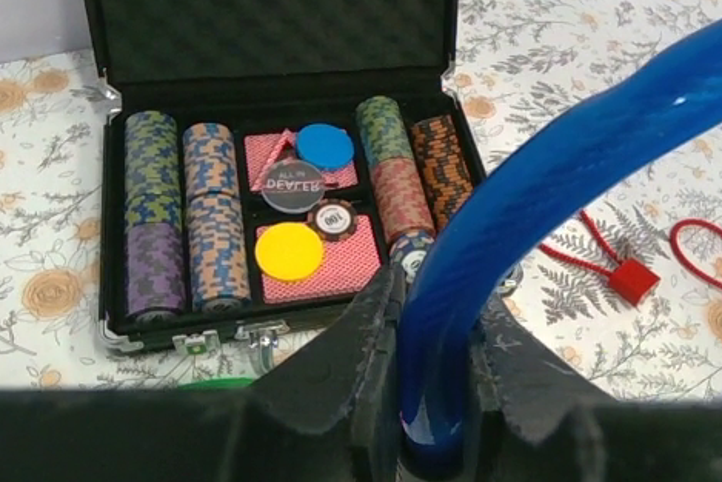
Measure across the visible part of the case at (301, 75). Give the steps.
Physical size ≈ 29.1 cm
Edge pixels: (109, 87), (450, 66)
Apparent size = sqrt((450 - 109)^2 + (87 - 66)^2) = 342 px
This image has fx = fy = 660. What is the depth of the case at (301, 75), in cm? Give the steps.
Depth = focal length * physical size / apparent size = 660 * 29.1 / 342 = 56.2 cm
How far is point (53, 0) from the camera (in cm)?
57.0
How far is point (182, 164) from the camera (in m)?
0.528
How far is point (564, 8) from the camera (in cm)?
77.7
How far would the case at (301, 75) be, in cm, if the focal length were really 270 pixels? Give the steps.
Depth = focal length * physical size / apparent size = 270 * 29.1 / 342 = 23.0 cm
